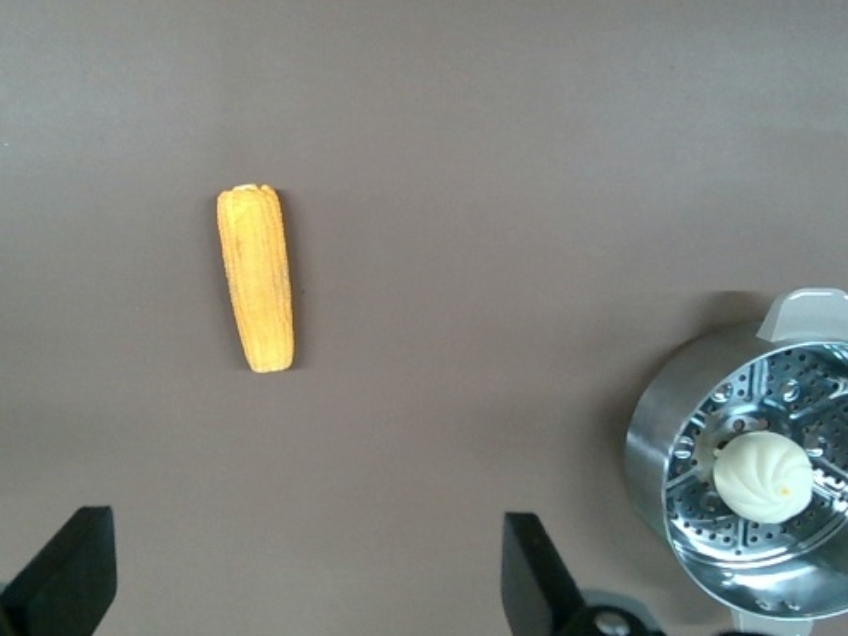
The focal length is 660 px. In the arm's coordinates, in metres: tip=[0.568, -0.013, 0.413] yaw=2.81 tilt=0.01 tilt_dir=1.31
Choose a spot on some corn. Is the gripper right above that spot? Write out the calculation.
Corn: pixel (248, 211)
Where the gripper would land: (340, 295)
Gap right in the picture: about -0.071 m
Gap up in the picture: about 0.074 m
Picture right, in the arm's axes = (cos(yaw), sin(yaw)) = (cos(2.81), sin(2.81)) = (-0.946, 0.326)
Picture up, in the arm's axes = (-sin(yaw), cos(yaw)) = (-0.326, -0.946)
Move = gap right * picture right + gap up * picture up = -0.071 * (-0.946, 0.326) + 0.074 * (-0.326, -0.946) = (0.043, -0.093) m
Target = tip + move = (0.568, -0.013) + (0.043, -0.093) = (0.611, -0.106) m
Length of the move = sqrt(0.043^2 + (-0.093)^2) = 0.102 m
Lined up (within 0.02 m)? 0.102 >= 0.02, so no
